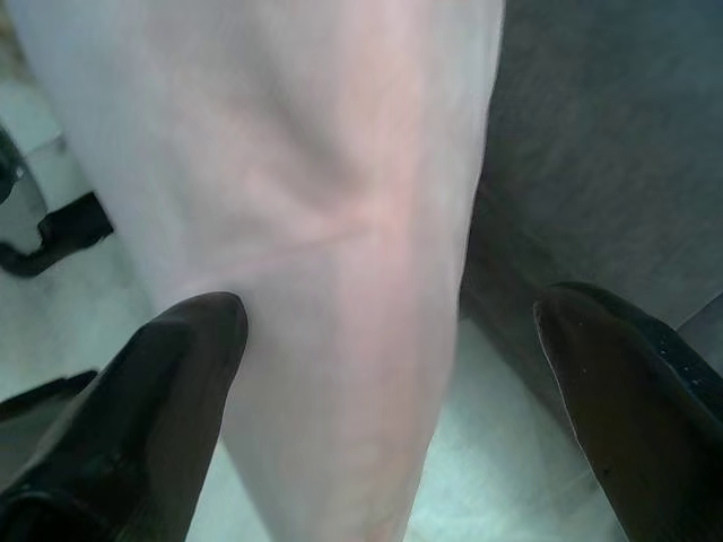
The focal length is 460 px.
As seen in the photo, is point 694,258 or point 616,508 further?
point 694,258

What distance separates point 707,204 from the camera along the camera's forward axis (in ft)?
1.210

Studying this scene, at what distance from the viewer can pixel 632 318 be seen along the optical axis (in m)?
0.079

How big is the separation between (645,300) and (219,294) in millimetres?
401

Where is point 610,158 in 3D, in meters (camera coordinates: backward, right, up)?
(-0.368, 0.203, 0.083)

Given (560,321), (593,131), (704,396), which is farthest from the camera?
(593,131)

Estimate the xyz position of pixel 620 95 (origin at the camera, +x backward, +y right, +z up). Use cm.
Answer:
(-36.3, 20.8, 13.2)

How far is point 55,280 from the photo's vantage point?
26.60 inches

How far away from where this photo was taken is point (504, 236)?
0.430 meters

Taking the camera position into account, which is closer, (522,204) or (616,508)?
(616,508)

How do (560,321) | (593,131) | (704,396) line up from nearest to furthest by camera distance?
1. (704,396)
2. (560,321)
3. (593,131)

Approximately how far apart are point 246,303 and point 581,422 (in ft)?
0.244

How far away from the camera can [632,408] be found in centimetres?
7.2

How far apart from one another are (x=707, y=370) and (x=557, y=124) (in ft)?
1.136

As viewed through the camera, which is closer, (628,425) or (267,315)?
(628,425)

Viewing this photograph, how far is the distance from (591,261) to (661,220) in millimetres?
61

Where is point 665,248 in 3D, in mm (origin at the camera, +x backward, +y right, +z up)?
(-376, 254, 10)

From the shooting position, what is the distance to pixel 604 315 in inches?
3.24

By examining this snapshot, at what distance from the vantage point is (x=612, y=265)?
38.7cm

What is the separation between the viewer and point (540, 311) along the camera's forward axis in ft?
0.327

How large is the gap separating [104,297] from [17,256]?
0.124 meters

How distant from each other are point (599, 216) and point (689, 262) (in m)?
0.085

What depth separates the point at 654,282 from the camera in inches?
15.10
